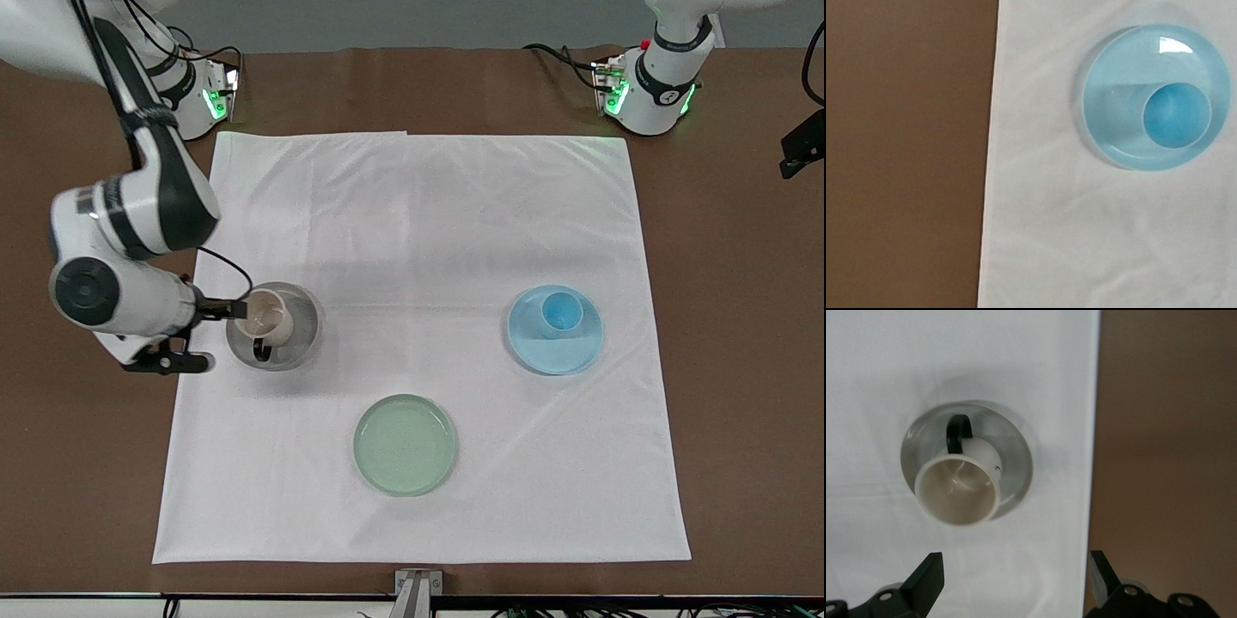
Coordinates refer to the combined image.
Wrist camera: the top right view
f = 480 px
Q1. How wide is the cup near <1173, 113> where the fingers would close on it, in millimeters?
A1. Close to 82mm.

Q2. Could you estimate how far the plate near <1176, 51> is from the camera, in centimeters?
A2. That's 58.9cm.

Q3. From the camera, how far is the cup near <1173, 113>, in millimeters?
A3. Roughly 598mm.

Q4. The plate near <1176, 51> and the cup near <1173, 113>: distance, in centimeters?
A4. Somewhere around 7.6cm.

